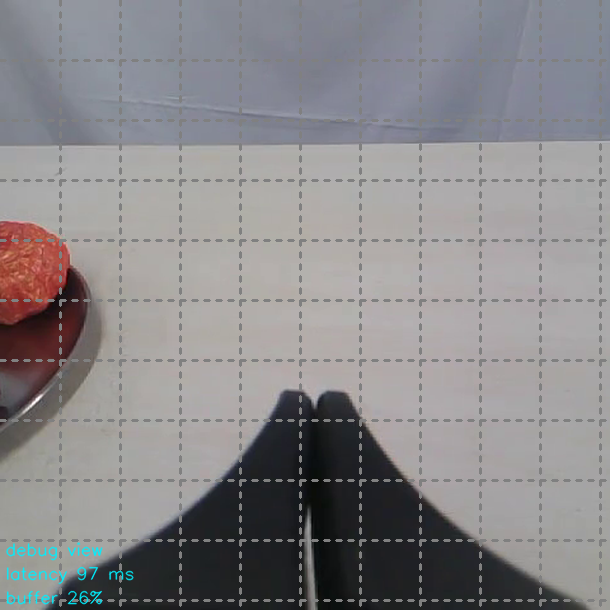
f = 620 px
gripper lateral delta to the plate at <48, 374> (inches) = 6.0 to the left
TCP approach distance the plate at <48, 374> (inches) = 9.5
